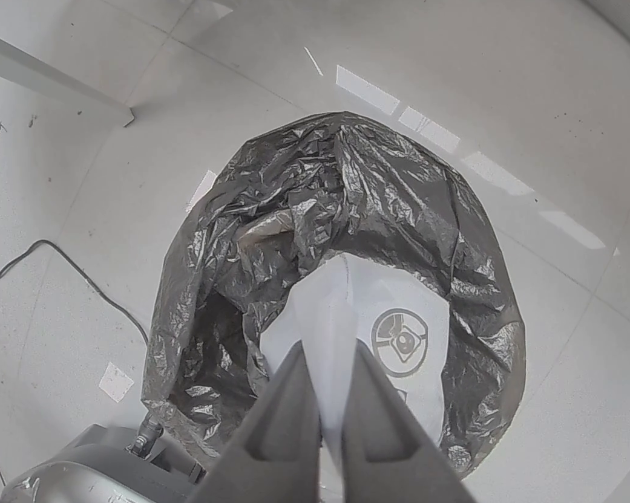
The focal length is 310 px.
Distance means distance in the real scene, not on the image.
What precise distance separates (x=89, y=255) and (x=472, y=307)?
0.53m

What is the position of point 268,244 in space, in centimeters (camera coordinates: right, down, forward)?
(-2.5, -0.3, 17.2)

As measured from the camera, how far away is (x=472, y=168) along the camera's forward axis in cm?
39.2

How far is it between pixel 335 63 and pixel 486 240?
1.112 feet

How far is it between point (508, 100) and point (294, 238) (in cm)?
41.1

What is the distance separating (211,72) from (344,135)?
0.35 metres

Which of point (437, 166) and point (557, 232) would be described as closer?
point (437, 166)

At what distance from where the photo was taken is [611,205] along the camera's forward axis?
15.08 inches

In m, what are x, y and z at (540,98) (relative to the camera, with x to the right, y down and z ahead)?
(0.344, -0.212, 0.366)

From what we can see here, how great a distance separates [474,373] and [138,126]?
0.51 meters

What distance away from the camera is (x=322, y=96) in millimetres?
390

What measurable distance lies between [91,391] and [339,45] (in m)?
0.72

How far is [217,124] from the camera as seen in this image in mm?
405

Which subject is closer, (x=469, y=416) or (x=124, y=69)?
(x=469, y=416)

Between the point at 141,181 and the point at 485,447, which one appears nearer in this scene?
the point at 485,447

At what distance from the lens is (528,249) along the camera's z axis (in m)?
0.41

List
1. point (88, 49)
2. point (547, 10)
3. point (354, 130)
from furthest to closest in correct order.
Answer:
point (88, 49)
point (547, 10)
point (354, 130)

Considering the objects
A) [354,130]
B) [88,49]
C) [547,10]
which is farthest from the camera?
[88,49]

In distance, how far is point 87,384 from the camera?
1.616 feet

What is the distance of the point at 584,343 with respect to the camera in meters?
0.42

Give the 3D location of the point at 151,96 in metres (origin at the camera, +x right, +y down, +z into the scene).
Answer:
(-0.254, -0.225, 0.405)

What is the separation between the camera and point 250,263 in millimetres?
171

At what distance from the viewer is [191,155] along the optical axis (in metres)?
0.41
